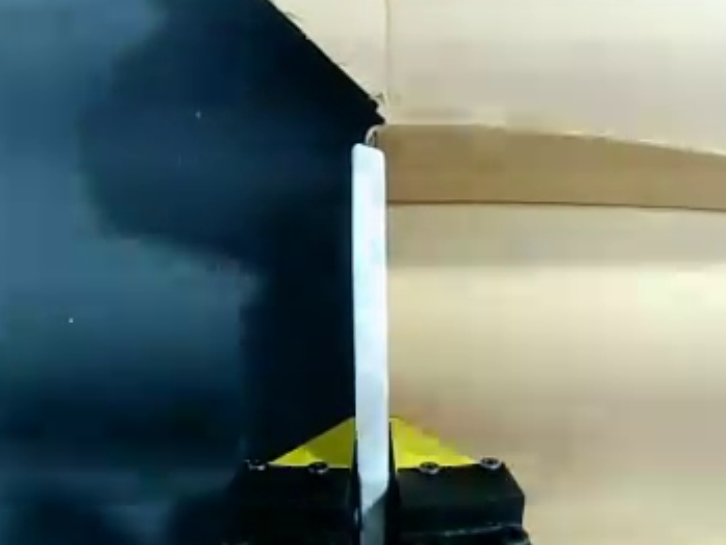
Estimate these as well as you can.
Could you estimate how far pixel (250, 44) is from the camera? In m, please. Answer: 0.126
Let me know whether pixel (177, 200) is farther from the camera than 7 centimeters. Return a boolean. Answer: True
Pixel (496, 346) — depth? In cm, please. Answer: 12.0
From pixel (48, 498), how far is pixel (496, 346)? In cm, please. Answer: 16.2
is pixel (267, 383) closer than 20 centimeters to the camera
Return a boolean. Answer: True
